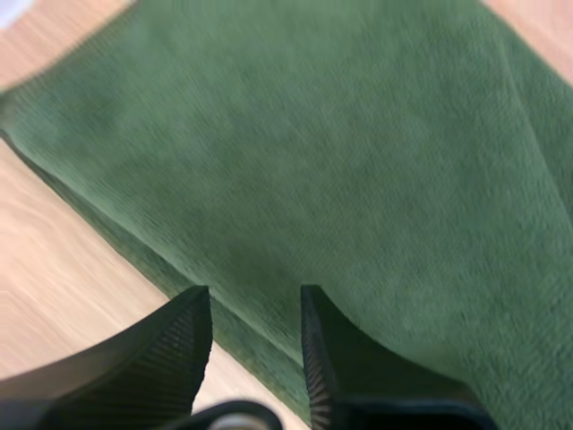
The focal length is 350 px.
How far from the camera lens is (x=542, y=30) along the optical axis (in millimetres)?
181

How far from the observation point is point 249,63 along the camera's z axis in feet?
0.565

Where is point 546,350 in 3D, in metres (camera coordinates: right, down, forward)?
(0.114, 0.062, 0.155)

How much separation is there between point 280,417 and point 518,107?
189 millimetres

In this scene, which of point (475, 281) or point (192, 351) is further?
point (475, 281)

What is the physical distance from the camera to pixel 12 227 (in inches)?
6.20

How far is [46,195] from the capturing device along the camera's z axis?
6.30 inches

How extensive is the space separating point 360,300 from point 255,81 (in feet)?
0.384

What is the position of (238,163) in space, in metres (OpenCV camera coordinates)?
(-0.026, -0.024, 0.166)

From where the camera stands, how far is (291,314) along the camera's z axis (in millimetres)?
156

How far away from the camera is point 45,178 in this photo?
0.161 m

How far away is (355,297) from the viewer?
0.524 ft

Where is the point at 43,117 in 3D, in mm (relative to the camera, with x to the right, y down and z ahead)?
(-119, -46, 164)

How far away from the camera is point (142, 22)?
173 millimetres

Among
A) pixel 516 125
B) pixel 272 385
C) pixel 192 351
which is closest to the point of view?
pixel 192 351

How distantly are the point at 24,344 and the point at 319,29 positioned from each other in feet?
0.662

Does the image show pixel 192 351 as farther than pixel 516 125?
No

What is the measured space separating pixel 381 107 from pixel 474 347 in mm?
120

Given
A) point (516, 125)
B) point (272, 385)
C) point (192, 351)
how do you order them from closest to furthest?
point (192, 351) → point (272, 385) → point (516, 125)

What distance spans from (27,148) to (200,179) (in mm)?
83

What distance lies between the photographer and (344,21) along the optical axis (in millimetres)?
177

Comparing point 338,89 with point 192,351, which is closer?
point 192,351

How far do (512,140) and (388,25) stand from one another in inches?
3.38
